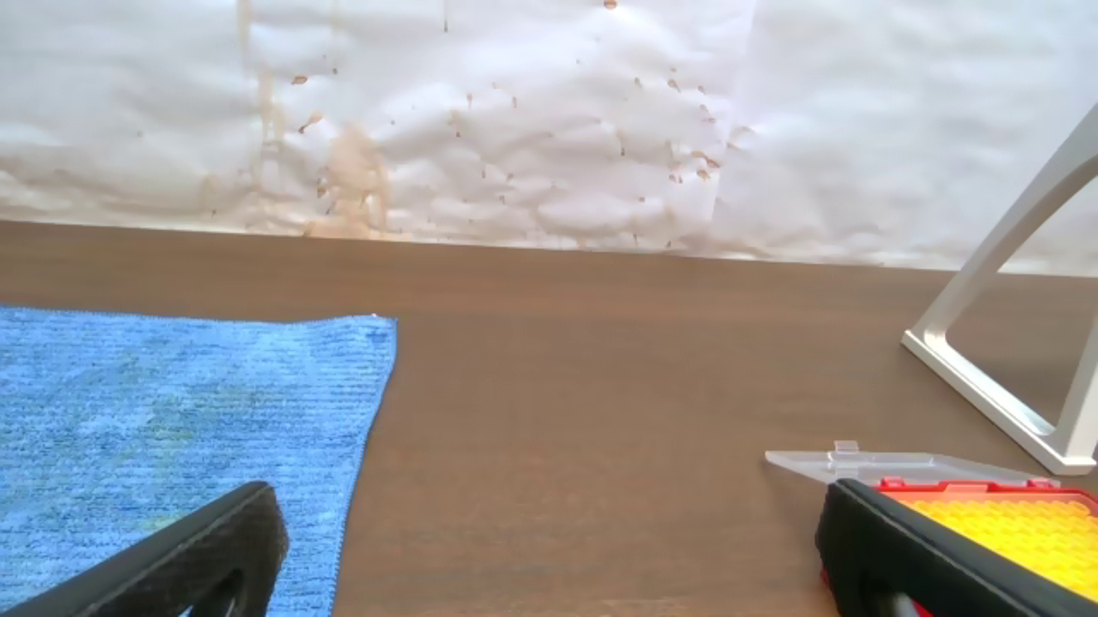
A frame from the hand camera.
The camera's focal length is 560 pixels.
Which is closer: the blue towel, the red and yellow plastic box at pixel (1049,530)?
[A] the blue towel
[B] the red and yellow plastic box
B
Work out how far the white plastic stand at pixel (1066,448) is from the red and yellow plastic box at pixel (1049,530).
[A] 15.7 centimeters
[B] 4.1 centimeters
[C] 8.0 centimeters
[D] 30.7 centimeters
A
